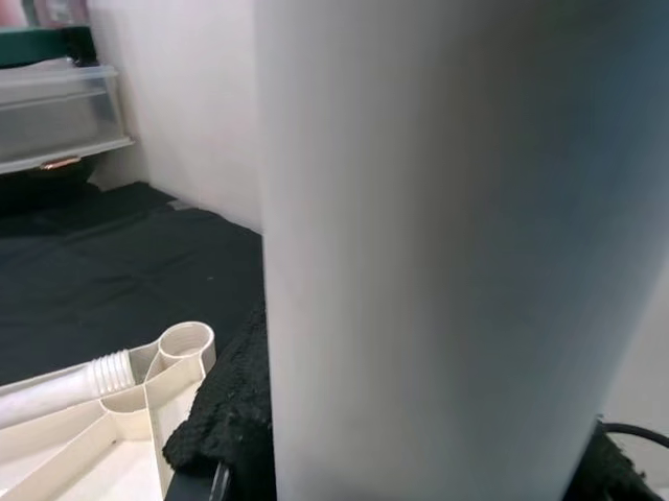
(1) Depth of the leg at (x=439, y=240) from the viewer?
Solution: Looks like 4.8 cm.
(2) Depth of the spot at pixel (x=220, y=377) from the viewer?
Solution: Looks like 7.0 cm.
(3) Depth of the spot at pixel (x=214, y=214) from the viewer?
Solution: Looks like 80.2 cm.
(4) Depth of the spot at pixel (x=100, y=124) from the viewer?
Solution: Looks like 81.4 cm.
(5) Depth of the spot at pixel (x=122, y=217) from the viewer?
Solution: Looks like 81.4 cm.
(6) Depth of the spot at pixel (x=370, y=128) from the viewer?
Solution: Looks like 4.5 cm.
